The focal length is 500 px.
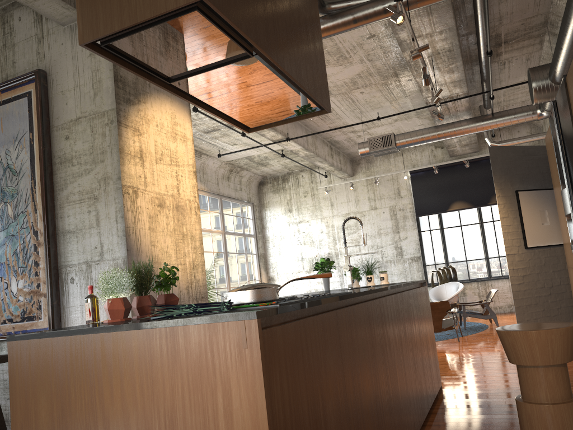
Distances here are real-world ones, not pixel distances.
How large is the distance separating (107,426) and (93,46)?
1.67 metres

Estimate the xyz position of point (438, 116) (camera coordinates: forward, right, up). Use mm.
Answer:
(7504, 2307, 1728)

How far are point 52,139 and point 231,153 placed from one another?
6021mm

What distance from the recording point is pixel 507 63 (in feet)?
32.3

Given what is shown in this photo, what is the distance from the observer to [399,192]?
15326mm

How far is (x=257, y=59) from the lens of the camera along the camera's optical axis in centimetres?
259

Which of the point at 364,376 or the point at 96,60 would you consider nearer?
the point at 364,376

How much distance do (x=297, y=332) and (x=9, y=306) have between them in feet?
16.6

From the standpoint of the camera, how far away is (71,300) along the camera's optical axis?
5.54 meters

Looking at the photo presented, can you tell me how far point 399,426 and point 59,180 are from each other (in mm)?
4556

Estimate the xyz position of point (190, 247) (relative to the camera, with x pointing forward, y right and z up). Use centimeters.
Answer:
(639, -124, -22)

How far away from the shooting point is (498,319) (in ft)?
40.3

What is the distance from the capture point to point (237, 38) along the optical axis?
235cm

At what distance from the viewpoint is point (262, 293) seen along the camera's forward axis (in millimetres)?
2242

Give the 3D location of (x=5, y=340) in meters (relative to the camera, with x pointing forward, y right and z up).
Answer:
(5.77, -3.27, -1.27)

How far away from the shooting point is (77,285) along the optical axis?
18.1 ft

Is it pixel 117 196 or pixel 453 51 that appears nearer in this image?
pixel 117 196

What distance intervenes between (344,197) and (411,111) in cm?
619

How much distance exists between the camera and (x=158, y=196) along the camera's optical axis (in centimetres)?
593

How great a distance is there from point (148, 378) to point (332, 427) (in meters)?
0.87

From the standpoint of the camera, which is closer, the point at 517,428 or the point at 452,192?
the point at 517,428

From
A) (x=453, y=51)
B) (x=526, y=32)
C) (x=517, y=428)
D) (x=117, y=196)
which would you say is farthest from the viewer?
(x=526, y=32)

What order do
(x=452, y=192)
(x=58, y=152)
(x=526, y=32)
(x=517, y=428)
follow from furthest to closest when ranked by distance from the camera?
1. (x=452, y=192)
2. (x=526, y=32)
3. (x=58, y=152)
4. (x=517, y=428)
